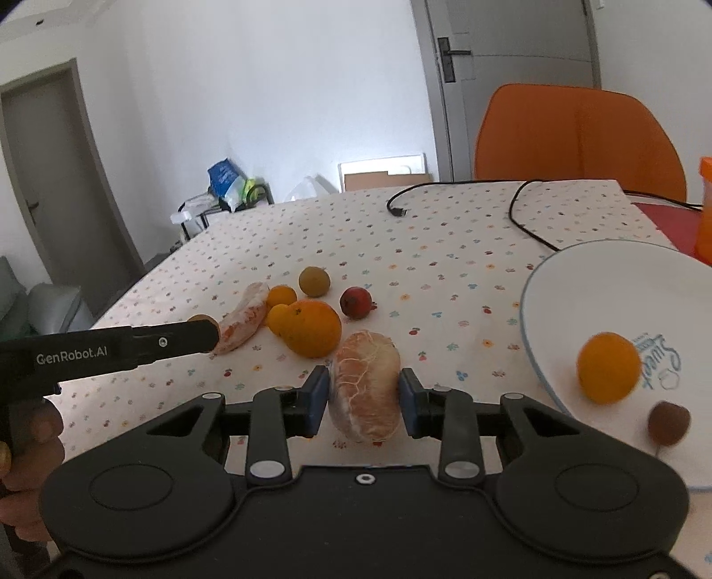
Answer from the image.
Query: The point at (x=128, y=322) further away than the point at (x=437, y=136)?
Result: no
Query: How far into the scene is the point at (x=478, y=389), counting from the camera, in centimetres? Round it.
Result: around 17 cm
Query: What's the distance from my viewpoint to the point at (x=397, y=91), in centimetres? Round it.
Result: around 136 cm
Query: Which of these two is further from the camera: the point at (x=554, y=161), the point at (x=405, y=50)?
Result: the point at (x=405, y=50)
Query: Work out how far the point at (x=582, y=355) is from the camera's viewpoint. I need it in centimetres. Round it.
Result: around 14 cm
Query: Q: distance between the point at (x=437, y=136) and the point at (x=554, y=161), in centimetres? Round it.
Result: around 103 cm
